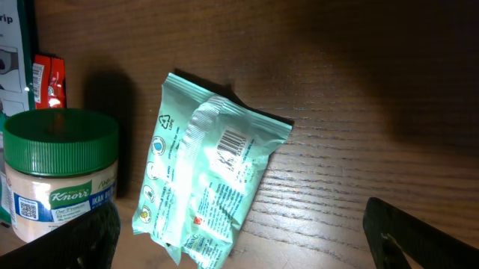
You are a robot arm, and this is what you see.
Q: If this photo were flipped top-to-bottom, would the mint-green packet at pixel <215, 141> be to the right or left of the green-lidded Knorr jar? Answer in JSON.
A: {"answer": "right"}
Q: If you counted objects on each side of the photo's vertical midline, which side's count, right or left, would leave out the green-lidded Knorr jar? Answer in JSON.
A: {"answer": "right"}
